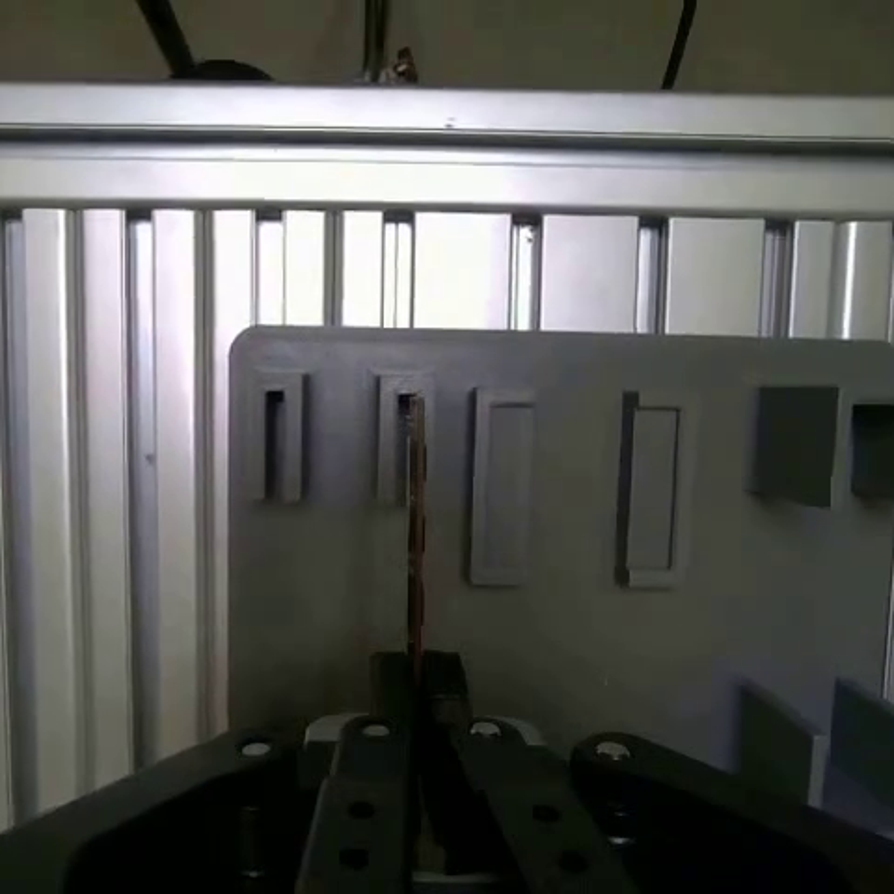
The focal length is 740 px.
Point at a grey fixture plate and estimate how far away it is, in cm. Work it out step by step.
Pixel: (770, 596)
Edge pixels: (230, 533), (891, 558)
Apparent span = √((891 − 230)² + (558 − 533)²) = 661 px
Actual span ≈ 20.7 cm
Depth = focal length × actual span / apparent span = 740 × 20.7 / 661 = 23.2 cm
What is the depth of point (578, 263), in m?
0.225
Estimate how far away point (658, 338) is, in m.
0.220
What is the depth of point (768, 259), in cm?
22.9
